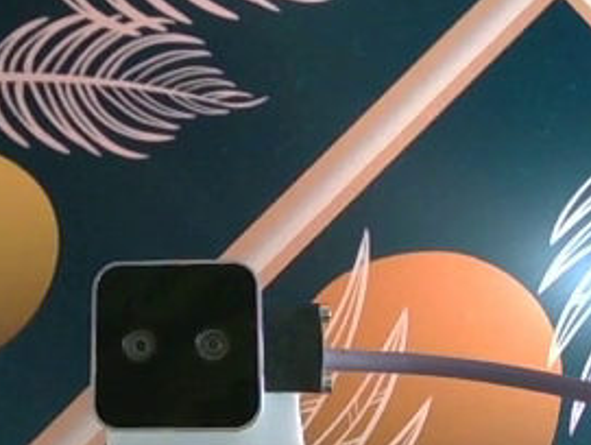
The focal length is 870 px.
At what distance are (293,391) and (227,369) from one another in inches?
0.74

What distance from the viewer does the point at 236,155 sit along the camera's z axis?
68.0 centimetres

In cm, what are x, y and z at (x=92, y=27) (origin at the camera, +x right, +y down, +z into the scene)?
(-15.9, -15.2, 66.5)

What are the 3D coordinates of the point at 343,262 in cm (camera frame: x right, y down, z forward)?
(3.7, 3.2, 69.1)

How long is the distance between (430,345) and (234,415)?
50.7cm

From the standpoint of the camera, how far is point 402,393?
0.696 m

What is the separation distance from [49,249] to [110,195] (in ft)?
0.209

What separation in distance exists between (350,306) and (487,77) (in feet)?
0.701

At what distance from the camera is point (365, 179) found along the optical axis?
695mm

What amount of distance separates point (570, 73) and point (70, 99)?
0.400 m

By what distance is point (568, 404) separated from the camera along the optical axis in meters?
0.716

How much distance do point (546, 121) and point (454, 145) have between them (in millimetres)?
78

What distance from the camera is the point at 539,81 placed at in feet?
2.354

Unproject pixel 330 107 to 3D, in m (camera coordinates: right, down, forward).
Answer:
(0.026, -0.090, 0.692)

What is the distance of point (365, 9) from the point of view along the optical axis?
0.698m

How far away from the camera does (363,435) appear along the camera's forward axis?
690 mm

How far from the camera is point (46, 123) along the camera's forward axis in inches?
25.89

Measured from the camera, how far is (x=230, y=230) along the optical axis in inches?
26.68
